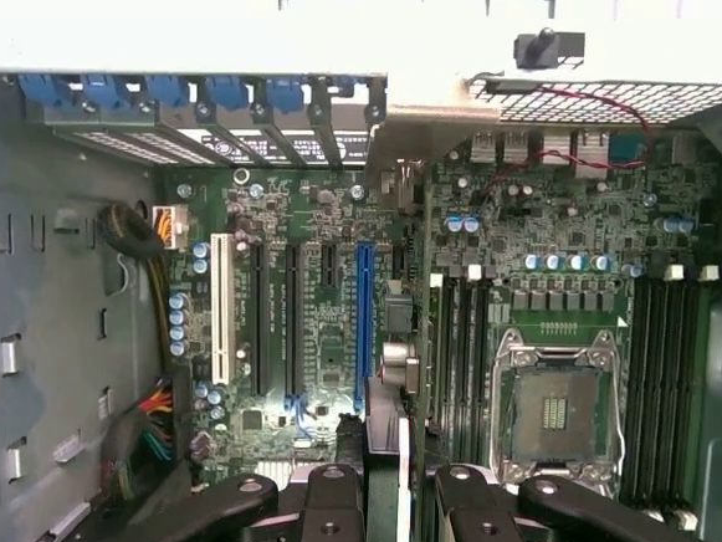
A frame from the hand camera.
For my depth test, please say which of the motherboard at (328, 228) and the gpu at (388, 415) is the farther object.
The motherboard, by depth.
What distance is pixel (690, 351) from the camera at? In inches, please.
It's 11.2 in away.
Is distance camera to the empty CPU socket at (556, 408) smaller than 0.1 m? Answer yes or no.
no
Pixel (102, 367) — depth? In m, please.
Pixel (102, 367) sits about 0.231 m away.
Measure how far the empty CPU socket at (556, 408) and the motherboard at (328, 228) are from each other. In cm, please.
That's roughly 17.4 cm.
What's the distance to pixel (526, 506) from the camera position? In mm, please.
Estimated at 97 mm.
